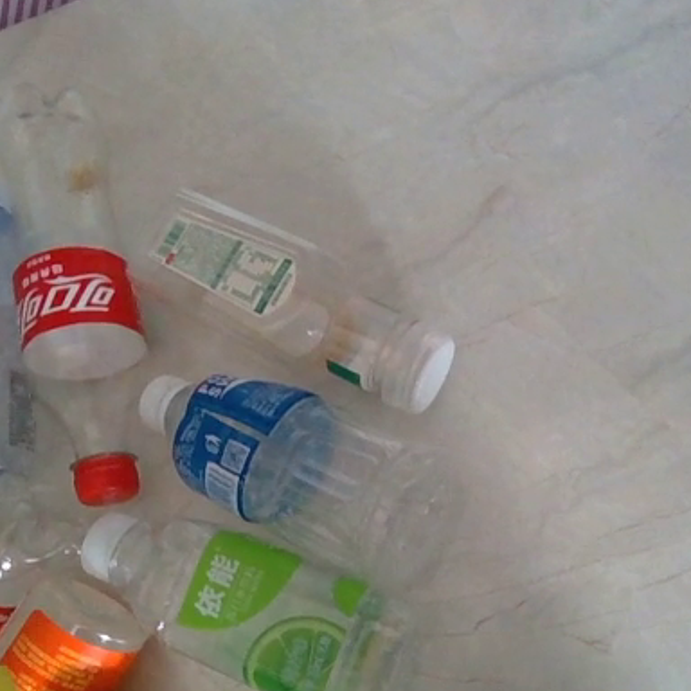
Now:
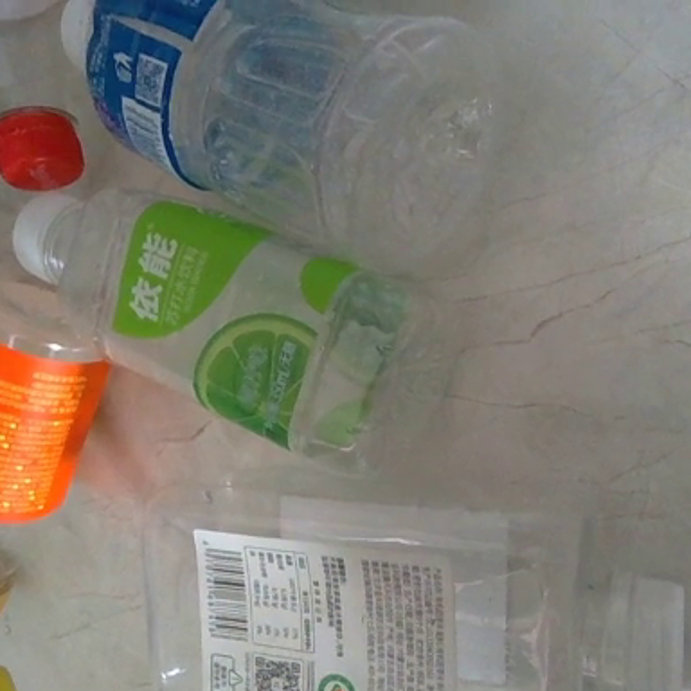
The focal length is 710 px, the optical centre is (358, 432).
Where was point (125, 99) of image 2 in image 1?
[210, 463]
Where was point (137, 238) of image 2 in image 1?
[206, 557]
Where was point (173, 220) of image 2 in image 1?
[236, 546]
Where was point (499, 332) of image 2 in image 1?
[450, 626]
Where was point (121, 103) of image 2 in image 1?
[206, 465]
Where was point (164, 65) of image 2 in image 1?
[247, 449]
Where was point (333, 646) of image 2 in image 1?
out of view
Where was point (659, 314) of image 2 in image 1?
[556, 617]
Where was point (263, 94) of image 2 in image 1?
[319, 477]
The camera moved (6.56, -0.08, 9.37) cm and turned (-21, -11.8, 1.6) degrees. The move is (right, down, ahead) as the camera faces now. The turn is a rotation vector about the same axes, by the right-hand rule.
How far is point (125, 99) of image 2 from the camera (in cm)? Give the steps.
In image 1: (210, 463)
Lens distortion: small
Corrected for the turn = (210, 463) rotated by (21, 11.8, -1.6) degrees = (353, 198)
Parallax in x = 353 − 125 = 228 px
Pixels from centre = 353 − 358 = -5 px
Depth = (focal length × move right − pixels from centre × move ahead) ÷ parallax = (710 × 6.56 − (-5) × 9.37) ÷ 228 = (4657.6 − (-46.85)) ÷ 228 = 4704.45 ÷ 228 = 20.6 cm
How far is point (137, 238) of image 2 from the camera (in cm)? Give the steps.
In image 1: (206, 557)
Lens distortion: small
Corrected for the turn = (206, 557) rotated by (21, 11.8, -1.6) degrees = (356, 295)
Parallax in x = 356 − 137 = 219 px
Pixels from centre = 356 − 358 = -2 px
Depth = (focal length × move right − pixels from centre × move ahead) ÷ parallax = (710 × 6.56 − (-2) × 9.37) ÷ 219 = (4657.6 − (-18.74)) ÷ 219 = 4676.34 ÷ 219 = 21.4 cm
